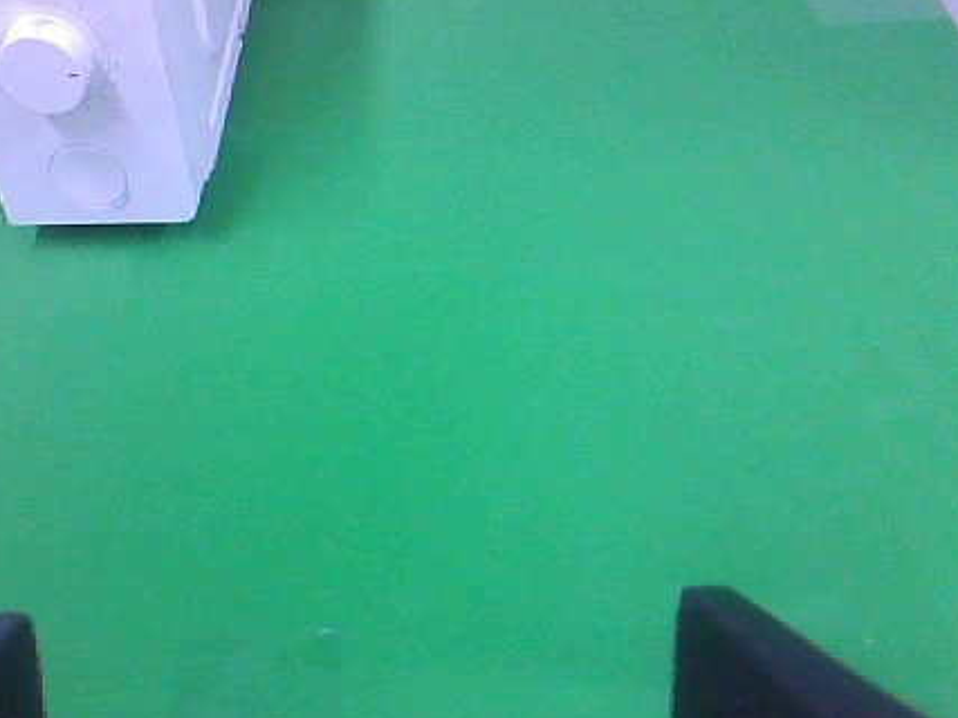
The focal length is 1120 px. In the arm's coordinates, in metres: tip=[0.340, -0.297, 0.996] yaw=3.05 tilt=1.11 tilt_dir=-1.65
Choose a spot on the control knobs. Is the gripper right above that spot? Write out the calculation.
Control knobs: pixel (52, 63)
Where the gripper would land: below the image
Gap right in the image ~ -0.111 m
Gap up in the image ~ 0.343 m
Image right, in the arm's axes = (cos(yaw), sin(yaw)) = (cos(3.05), sin(3.05)) = (-0.996, 0.091)
Image up, in the arm's axes = (-sin(yaw), cos(yaw)) = (-0.091, -0.996)
Move = gap right * image right + gap up * image up = -0.111 * (-0.996, 0.091) + 0.343 * (-0.091, -0.996) = (0.079, -0.352) m
Goal = tip + move = (0.340, -0.297) + (0.079, -0.352) = (0.419, -0.649) m
Distance to move = sqrt(0.079**2 + (-0.352)**2) = 0.361 m
Lined up (within 0.02 m)? 0.361 >= 0.02, so no
